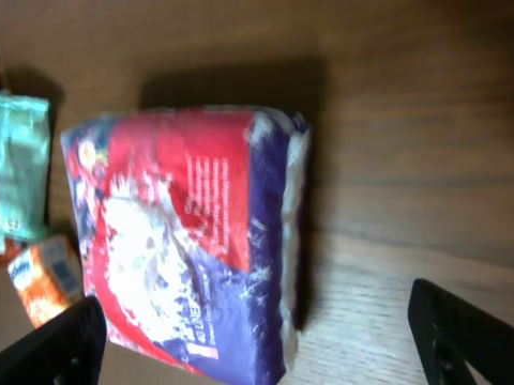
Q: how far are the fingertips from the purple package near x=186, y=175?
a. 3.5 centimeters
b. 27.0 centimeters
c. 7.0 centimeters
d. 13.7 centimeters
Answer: c
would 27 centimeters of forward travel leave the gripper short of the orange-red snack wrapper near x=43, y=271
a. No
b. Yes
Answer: a
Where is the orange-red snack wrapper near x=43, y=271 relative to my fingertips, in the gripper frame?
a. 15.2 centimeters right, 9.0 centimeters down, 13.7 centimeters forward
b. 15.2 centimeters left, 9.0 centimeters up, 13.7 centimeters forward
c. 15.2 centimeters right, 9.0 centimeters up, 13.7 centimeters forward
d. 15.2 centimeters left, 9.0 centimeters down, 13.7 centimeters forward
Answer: d
